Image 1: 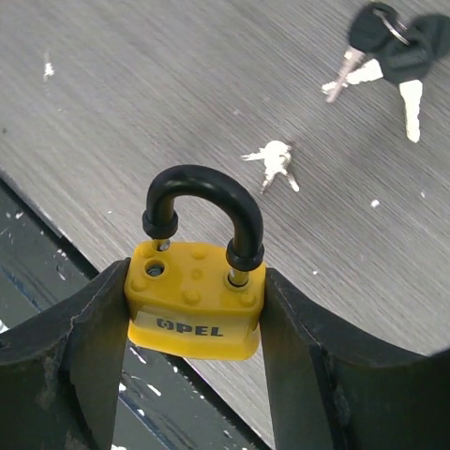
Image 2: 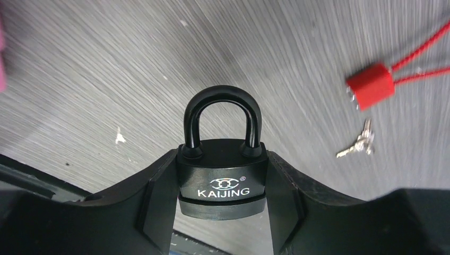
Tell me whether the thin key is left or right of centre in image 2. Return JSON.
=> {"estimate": "right"}
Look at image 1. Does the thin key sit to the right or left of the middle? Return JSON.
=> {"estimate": "right"}
